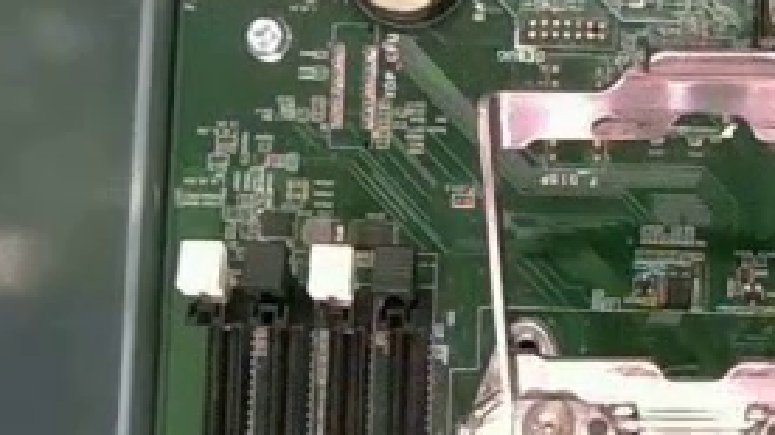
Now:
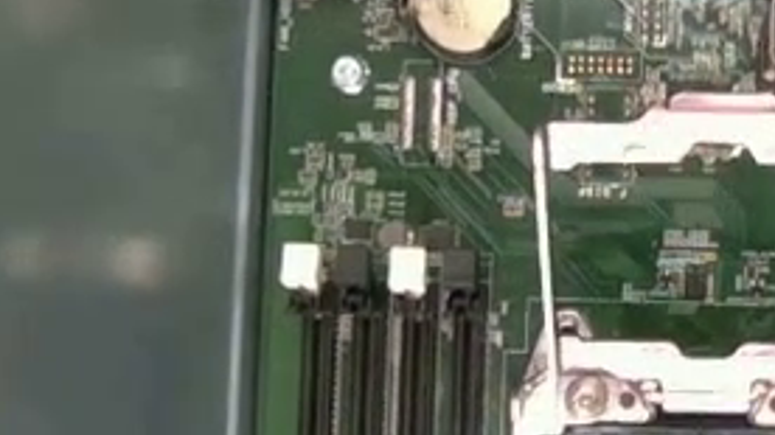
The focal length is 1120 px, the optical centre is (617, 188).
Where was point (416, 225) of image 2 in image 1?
[347, 219]
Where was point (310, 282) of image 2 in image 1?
[213, 286]
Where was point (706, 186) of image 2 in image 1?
[691, 174]
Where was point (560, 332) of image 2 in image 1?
[516, 347]
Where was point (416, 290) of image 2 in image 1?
[343, 296]
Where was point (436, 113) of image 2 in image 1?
[371, 86]
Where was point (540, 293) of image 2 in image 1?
[491, 299]
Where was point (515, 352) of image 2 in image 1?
[463, 370]
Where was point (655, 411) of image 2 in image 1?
out of view
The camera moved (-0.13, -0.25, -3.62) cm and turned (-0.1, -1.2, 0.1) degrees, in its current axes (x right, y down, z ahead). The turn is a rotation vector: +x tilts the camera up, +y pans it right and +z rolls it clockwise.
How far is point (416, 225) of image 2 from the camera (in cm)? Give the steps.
Match in image 1: (347, 219)
Lens distortion: small
With the camera's turn undone = (347, 219) rotated by (0.1, 1.2, -0.1) degrees = (372, 217)
Disparity in x = 372 - 416 = -44 px
Pixels from centre = 372 - 617 = -245 px
Depth = (focal length × move right - pixels from centre × move ahead) / disparity = (1120 × (-0.13) - (-245) × (-3.62)) / (-44) = (-145.6 - 886.9) / (-44) = -1032.5 / (-44) = 23.5 cm
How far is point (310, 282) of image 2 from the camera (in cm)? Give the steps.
Match in image 1: (213, 286)
Lens distortion: small
With the camera's turn undone = (213, 286) rotated by (0.1, 1.2, -0.1) degrees = (240, 284)
Disparity in x = 240 - 310 = -70 px
Pixels from centre = 240 - 617 = -377 px
Depth = (focal length × move right - pixels from centre × move ahead) / disparity = (1120 × (-0.13) - (-377) × (-3.62)) / (-70) = (-145.6 - 1364.74) / (-70) = -1510.34 / (-70) = 21.6 cm
